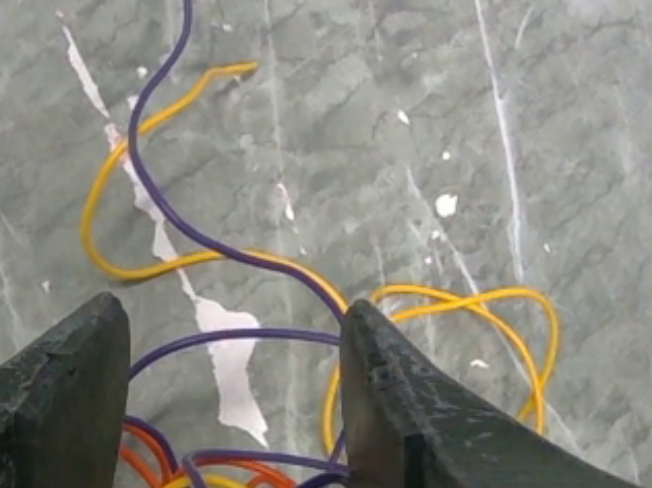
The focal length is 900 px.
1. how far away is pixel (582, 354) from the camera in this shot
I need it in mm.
That's 279 millimeters.
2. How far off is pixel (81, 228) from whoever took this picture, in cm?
Around 21.2 centimeters.
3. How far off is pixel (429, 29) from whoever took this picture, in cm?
27.6 centimeters.
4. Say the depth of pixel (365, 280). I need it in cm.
About 24.7 centimeters from the camera.
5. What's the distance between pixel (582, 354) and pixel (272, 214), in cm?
approx 10.9 centimeters
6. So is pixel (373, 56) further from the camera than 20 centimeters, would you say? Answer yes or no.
yes
